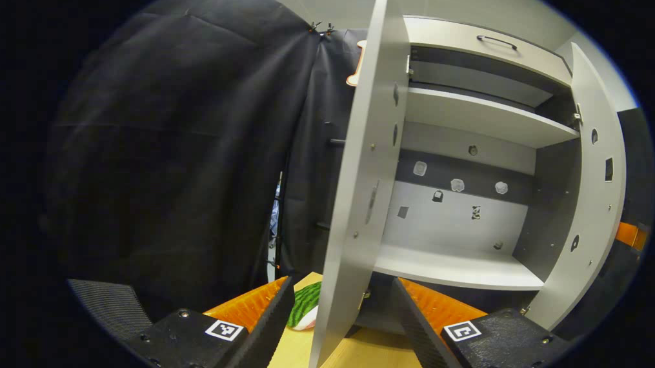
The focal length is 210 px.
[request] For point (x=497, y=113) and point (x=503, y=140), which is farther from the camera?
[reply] point (x=503, y=140)
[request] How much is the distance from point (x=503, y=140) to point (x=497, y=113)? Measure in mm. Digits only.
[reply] 228
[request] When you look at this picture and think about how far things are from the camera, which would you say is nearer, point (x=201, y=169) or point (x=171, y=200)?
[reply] point (x=171, y=200)
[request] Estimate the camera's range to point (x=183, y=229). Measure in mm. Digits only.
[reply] 448
